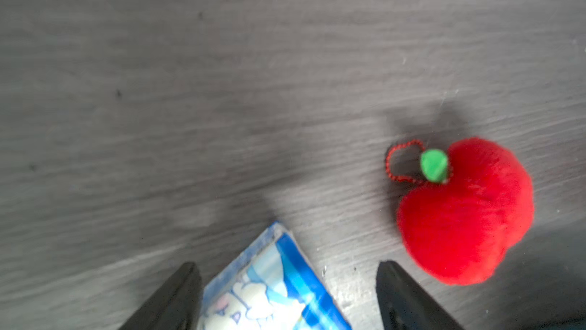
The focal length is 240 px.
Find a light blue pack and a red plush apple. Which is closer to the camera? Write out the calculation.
Light blue pack: pixel (268, 306), depth ≈ 9.4 cm
Red plush apple: pixel (465, 211), depth ≈ 11.6 cm
Depths: 9.4 < 11.6
Answer: light blue pack
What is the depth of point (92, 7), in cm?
9.8
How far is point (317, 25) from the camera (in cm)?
12.6
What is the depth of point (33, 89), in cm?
9.4
